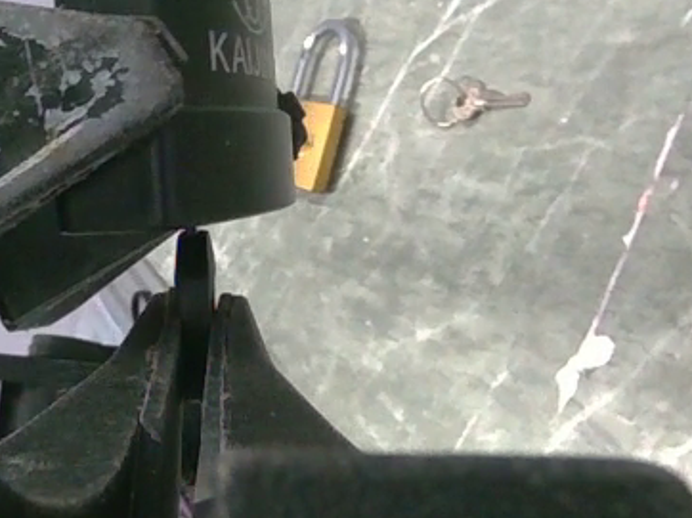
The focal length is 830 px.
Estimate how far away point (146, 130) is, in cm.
10.4
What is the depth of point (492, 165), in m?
0.36
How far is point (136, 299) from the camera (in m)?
0.68
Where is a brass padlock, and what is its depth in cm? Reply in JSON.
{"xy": [329, 136], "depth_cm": 46.5}
